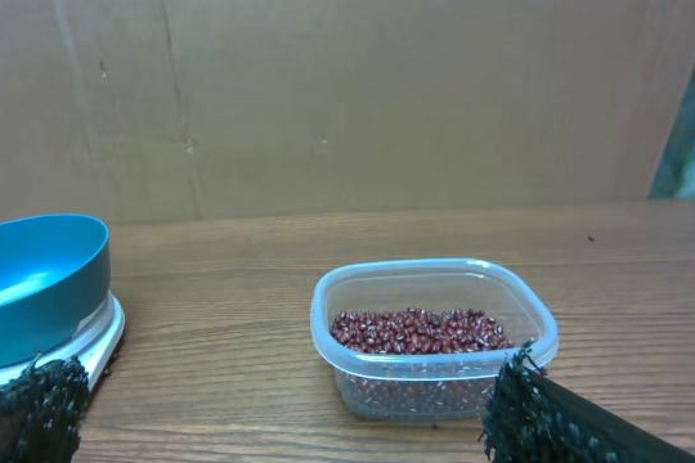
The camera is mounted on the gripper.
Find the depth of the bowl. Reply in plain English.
As far as I can tell, the bowl is 399 millimetres from the camera.
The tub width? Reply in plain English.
The real-world width of the tub is close to 152 millimetres.
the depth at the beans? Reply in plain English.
The distance from the camera to the beans is 315 millimetres.
